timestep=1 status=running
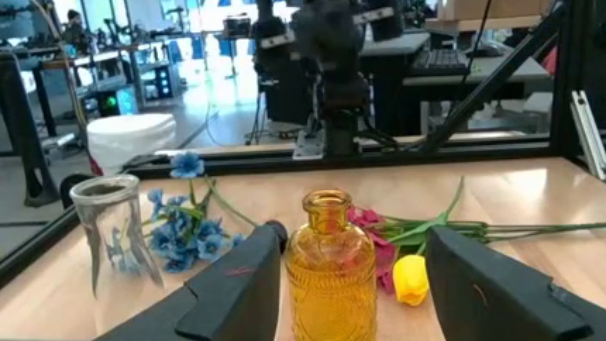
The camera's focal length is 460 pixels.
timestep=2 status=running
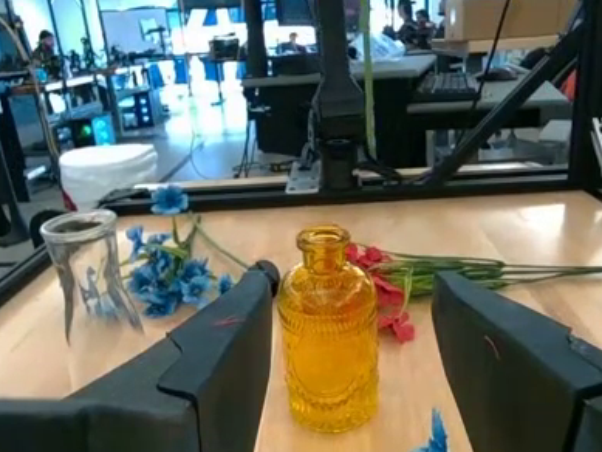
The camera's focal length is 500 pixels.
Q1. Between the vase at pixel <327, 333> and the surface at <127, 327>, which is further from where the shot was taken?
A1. Between the surface at <127, 327> and the vase at pixel <327, 333>, the more distant from the lens is the surface at <127, 327>.

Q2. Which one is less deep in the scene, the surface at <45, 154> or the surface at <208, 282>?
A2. Of the surface at <208, 282> and the surface at <45, 154>, the one nearer the lens is the surface at <208, 282>.

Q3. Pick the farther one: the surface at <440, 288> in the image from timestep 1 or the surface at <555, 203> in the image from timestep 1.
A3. Between the surface at <555, 203> in the image from timestep 1 and the surface at <440, 288> in the image from timestep 1, the one that lies farther from the camera is the surface at <555, 203> in the image from timestep 1.

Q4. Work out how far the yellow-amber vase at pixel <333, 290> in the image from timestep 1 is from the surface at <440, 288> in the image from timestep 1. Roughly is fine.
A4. Taking depth into account, the yellow-amber vase at pixel <333, 290> in the image from timestep 1 and the surface at <440, 288> in the image from timestep 1 are 22 cm apart.

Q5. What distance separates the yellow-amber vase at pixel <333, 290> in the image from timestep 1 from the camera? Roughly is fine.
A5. Seen from the camera, the yellow-amber vase at pixel <333, 290> in the image from timestep 1 lies at a depth of 31 cm.

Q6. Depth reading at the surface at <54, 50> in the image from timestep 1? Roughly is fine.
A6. From where the picture was taken, the surface at <54, 50> in the image from timestep 1 is about 382 cm away.

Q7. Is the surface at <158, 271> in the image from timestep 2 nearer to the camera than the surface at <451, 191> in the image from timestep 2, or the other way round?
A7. Measured from the camera, the closer of the surface at <451, 191> in the image from timestep 2 and the surface at <158, 271> in the image from timestep 2 is the surface at <158, 271> in the image from timestep 2.

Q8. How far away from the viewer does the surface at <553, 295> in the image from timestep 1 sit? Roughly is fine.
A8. The camera sees the surface at <553, 295> in the image from timestep 1 at a depth of 7 cm.

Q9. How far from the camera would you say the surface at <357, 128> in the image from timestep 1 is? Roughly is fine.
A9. The estimated depth of the surface at <357, 128> in the image from timestep 1 from the camera is 76 cm.

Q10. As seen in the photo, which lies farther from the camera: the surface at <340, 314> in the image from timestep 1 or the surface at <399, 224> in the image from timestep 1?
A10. Between the surface at <340, 314> in the image from timestep 1 and the surface at <399, 224> in the image from timestep 1, the more distant from the lens is the surface at <399, 224> in the image from timestep 1.

